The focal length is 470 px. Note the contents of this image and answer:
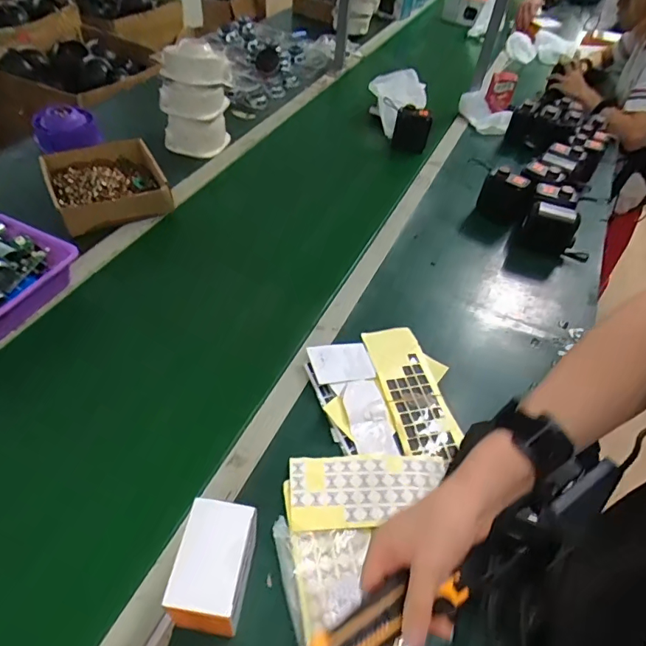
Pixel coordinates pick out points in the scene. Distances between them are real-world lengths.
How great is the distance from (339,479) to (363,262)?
45.2 cm

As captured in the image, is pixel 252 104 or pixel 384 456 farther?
pixel 252 104

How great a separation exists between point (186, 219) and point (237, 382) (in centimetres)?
39.8

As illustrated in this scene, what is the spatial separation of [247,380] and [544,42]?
1.502m

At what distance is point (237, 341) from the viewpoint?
109.0 cm

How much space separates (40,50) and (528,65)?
1694 millimetres

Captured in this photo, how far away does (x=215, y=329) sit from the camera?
108.2 centimetres

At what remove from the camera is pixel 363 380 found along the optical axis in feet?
2.330

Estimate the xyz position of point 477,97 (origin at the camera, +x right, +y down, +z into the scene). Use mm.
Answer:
(412, -602, 1252)

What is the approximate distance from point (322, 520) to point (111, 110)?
1391 millimetres

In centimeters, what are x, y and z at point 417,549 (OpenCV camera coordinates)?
(6.8, 16.2, 33.4)

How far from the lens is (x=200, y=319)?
1.075 m

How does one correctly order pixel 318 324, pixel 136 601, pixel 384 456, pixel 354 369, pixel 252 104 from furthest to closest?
pixel 252 104 → pixel 318 324 → pixel 354 369 → pixel 384 456 → pixel 136 601

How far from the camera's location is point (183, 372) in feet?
3.669

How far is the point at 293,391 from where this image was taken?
70.7 cm

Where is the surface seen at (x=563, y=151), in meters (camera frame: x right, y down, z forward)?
(0.544, -0.387, 1.061)

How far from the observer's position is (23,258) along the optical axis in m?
0.752

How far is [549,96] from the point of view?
4.000 ft

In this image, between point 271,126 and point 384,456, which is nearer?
point 384,456

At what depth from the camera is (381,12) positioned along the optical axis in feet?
5.526

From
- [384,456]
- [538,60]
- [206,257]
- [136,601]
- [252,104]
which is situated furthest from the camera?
[538,60]

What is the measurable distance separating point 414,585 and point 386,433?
330mm

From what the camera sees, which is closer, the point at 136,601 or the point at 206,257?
the point at 136,601
